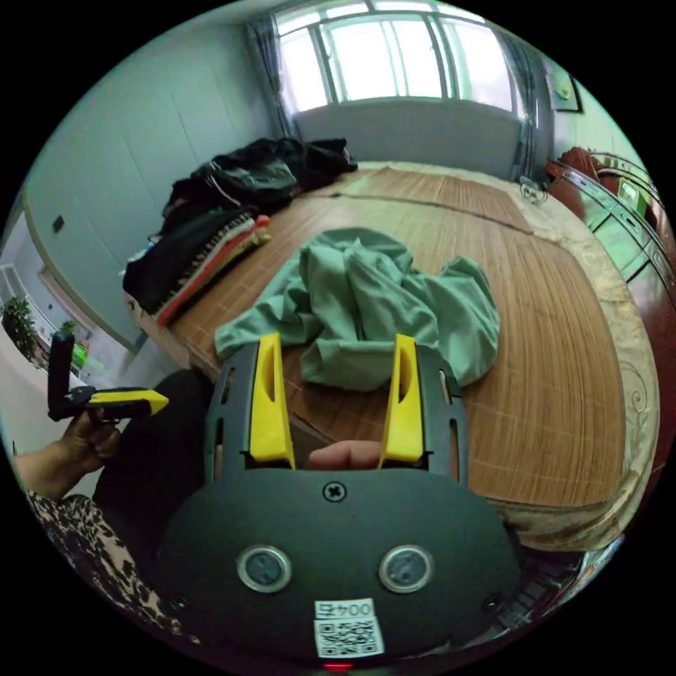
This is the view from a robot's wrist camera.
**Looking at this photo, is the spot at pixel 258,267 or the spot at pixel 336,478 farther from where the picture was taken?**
the spot at pixel 258,267

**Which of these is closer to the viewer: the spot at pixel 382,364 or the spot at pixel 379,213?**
the spot at pixel 382,364

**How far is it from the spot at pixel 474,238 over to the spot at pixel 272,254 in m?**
roughly 0.518 m

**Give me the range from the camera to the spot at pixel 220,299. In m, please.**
roughly 0.386 m

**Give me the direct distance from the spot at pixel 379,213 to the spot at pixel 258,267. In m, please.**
roughly 0.383 m

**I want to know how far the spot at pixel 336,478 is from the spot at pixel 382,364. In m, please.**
roughly 0.164 m

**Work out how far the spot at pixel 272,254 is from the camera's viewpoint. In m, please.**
roughly 0.453 m

